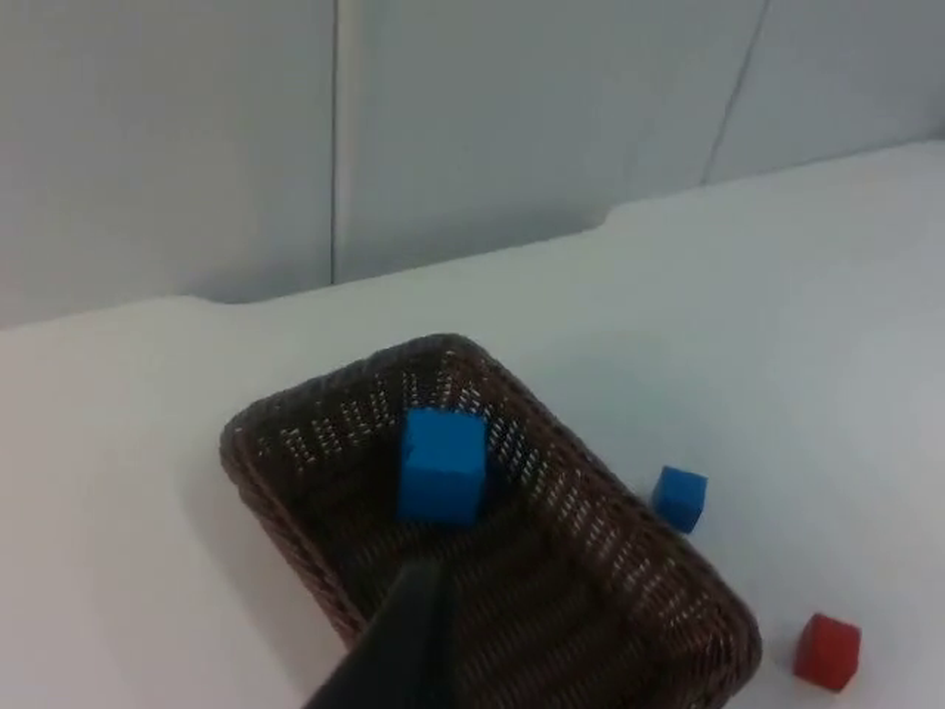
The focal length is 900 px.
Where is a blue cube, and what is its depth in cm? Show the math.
Pixel: (445, 442)
Edges: (439, 521), (446, 412)
Size in pixels = √((446 − 439)² + (521 − 412)²) = 109 px
Physical size ≈ 6.8 cm
Depth = focal length × physical size ÷ size in pixels = 900 × 6.8 ÷ 109 = 56.1 cm
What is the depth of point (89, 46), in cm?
55.3
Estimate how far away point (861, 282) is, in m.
0.845
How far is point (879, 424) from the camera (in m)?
0.708
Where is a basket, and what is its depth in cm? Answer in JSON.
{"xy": [588, 609], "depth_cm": 54.1}
